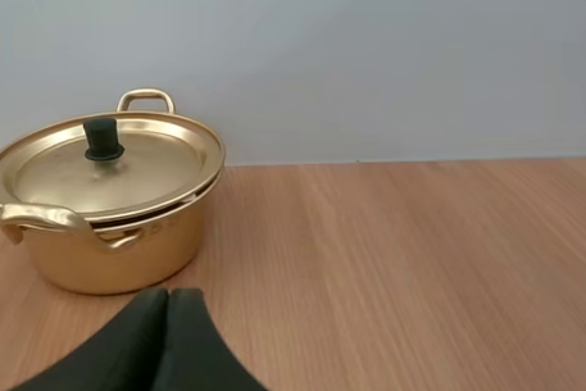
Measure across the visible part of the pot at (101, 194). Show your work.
True span ≈ 15.0 cm
Edges: (12, 242), (223, 153)
Apparent span = √((223 − 12)² + (242 − 153)²) = 229 px
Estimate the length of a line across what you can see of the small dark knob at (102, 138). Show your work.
True span ≈ 2.9 cm
Edges: (102, 118), (104, 160)
Apparent span = √((104 − 102)² + (160 − 118)²) = 42 px
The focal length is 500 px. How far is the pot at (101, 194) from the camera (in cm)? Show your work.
Distance from the camera = focal length × true span / apparent span = 500 × 15.0 / 229 = 32.8 cm
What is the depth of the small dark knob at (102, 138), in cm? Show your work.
Distance from the camera = focal length × true span / apparent span = 500 × 2.9 / 42 = 34.5 cm
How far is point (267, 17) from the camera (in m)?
0.435
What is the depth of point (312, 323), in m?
0.309
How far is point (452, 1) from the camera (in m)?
0.427
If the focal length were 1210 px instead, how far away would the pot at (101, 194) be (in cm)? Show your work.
Distance from the camera = focal length × true span / apparent span = 1210 × 15.0 / 229 = 79.3 cm
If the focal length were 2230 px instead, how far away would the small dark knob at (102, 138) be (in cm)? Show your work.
Distance from the camera = focal length × true span / apparent span = 2230 × 2.9 / 42 = 154.0 cm
